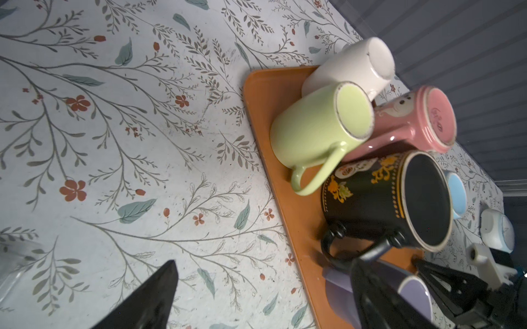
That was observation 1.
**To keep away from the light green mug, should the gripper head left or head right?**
left

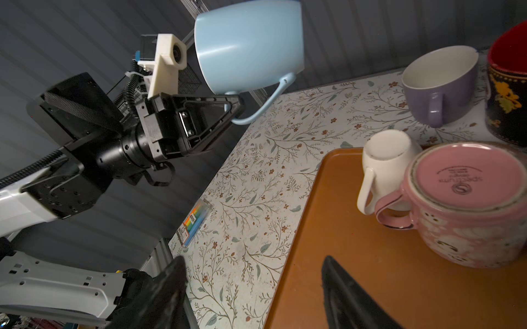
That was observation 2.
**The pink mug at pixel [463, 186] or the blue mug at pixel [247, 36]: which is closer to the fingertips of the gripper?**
blue mug

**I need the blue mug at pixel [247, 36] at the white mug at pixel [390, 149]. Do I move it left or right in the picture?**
right

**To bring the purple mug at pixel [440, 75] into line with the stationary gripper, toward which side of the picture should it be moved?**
left

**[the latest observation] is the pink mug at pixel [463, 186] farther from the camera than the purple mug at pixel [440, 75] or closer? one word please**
closer

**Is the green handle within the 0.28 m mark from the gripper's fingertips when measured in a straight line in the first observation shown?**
yes

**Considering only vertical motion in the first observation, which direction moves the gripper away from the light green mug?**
down

